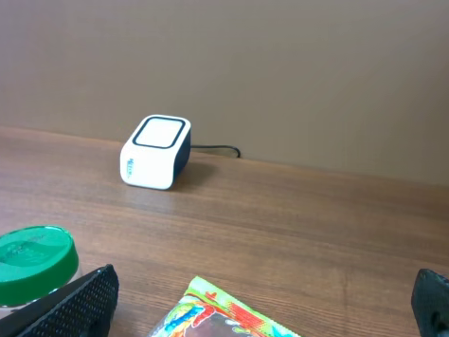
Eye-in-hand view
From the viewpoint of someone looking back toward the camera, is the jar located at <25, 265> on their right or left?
right
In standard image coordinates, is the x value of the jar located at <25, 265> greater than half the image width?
no
